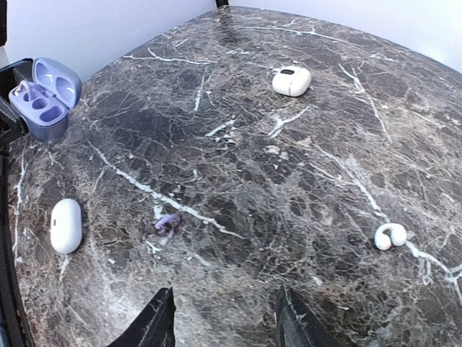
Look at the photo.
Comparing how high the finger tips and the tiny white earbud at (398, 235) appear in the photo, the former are lower.
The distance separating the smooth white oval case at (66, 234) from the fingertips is 7.9 in.
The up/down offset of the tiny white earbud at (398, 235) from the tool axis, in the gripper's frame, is 0.9 in down.
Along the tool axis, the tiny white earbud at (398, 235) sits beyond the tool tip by 2.3 in.
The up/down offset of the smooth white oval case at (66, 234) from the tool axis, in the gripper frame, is 2.4 in down.
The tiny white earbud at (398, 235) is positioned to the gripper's right.
